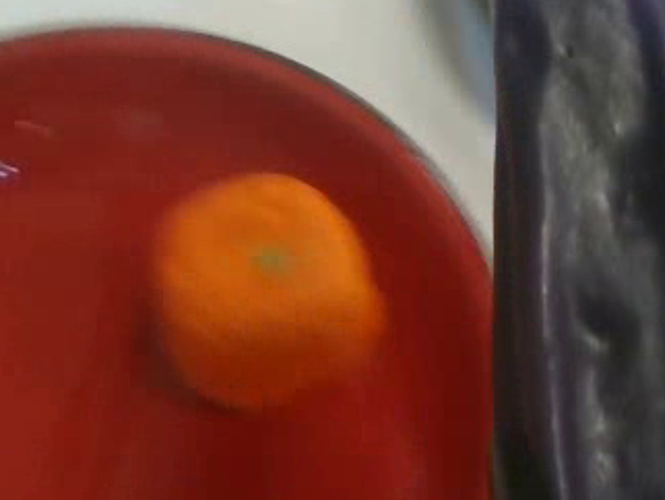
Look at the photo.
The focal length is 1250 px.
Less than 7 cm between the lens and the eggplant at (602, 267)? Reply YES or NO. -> NO
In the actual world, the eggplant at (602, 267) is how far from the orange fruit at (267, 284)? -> 17.5 cm
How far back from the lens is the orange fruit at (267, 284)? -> 33.3 cm
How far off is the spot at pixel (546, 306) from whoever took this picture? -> 16.5 cm
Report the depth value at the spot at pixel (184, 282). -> 33.4 cm
